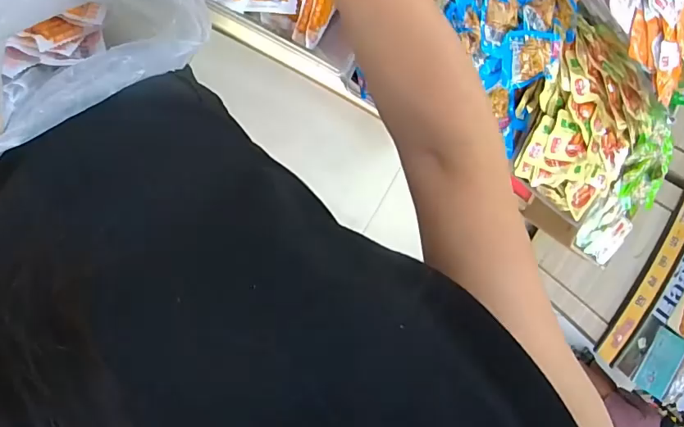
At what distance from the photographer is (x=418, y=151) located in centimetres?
34.2

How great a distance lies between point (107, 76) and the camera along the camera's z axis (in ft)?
1.019

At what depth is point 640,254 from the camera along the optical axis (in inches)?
68.45

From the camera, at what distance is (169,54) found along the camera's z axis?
15.53 inches
